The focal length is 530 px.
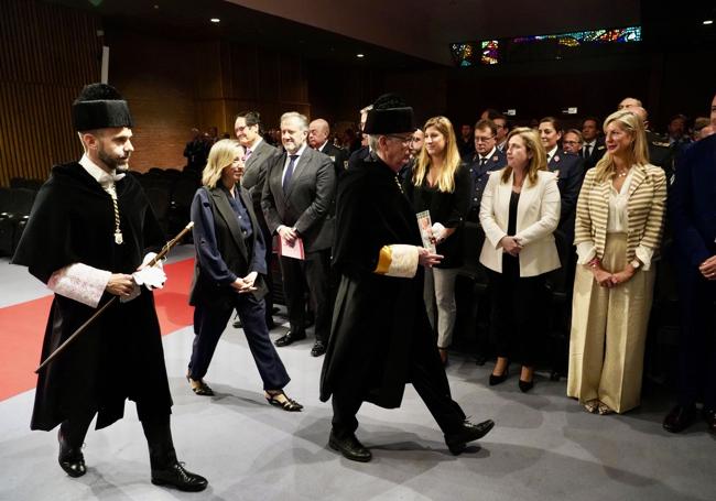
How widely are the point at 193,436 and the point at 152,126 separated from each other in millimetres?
11649

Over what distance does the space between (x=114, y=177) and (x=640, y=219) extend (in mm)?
2777

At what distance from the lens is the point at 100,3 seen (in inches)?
379

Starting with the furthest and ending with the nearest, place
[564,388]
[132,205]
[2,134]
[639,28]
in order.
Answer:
[639,28] > [2,134] > [564,388] > [132,205]

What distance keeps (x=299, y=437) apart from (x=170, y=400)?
2.66ft

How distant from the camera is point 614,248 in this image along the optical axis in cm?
313

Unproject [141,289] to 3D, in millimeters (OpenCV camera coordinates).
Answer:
(-981, 175, 2416)

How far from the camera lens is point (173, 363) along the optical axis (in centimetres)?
406

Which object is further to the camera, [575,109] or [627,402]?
[575,109]

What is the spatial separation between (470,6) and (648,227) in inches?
563

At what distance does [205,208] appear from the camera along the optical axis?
3088 millimetres

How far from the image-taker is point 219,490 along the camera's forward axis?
8.27ft

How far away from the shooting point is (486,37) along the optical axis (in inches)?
648

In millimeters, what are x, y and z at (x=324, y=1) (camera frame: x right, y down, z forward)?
(-731, -5418, 11602)

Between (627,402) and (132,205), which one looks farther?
(627,402)

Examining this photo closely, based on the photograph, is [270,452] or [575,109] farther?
[575,109]

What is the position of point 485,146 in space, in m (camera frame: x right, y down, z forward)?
(1.14, -0.93, 4.77)

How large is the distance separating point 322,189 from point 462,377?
1.74 m

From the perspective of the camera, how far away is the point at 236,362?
13.4 feet

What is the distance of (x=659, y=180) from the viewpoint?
302 centimetres

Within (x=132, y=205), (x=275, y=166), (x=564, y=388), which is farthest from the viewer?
(x=275, y=166)

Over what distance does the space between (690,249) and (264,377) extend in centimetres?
253

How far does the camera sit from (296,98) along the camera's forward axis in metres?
16.1
